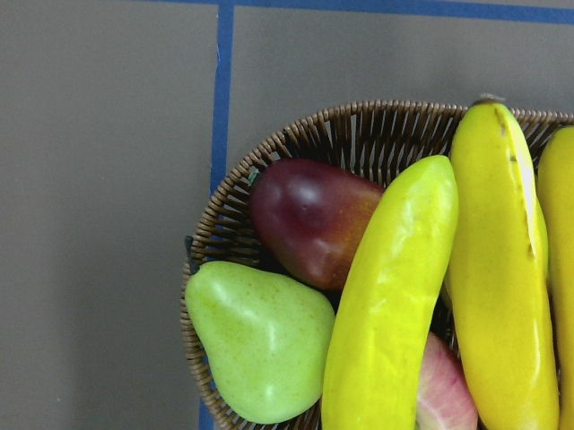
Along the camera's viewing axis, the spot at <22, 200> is 27.3 cm out.
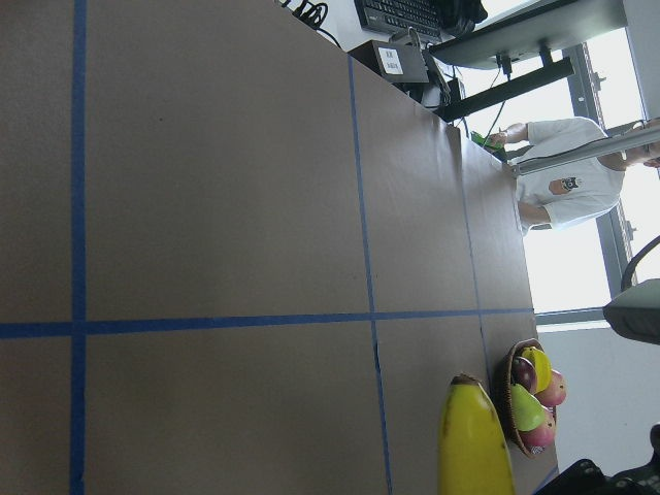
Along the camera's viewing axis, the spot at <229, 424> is 43.5 cm out.
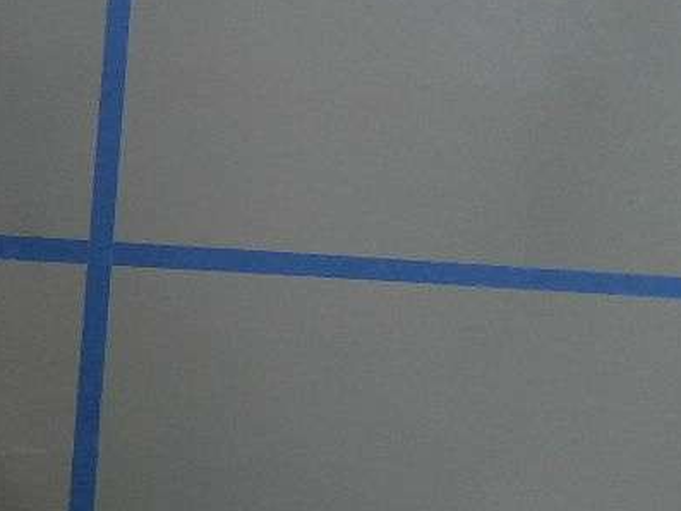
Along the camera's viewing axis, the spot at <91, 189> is 32.8 cm out.
